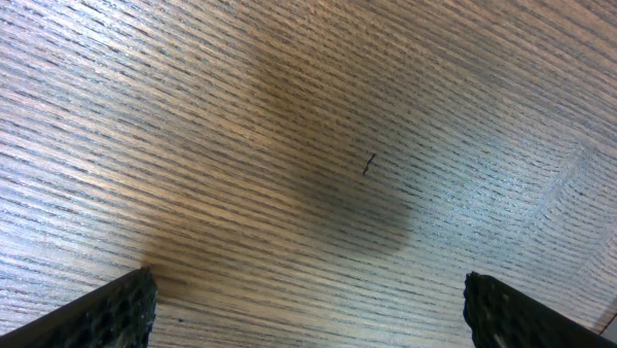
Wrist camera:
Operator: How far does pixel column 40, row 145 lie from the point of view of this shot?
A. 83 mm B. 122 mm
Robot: A
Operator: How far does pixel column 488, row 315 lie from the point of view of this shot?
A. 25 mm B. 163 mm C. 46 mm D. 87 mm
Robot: D
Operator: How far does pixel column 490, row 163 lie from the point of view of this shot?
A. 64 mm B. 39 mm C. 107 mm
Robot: C
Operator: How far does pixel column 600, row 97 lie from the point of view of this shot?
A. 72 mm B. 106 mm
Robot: B
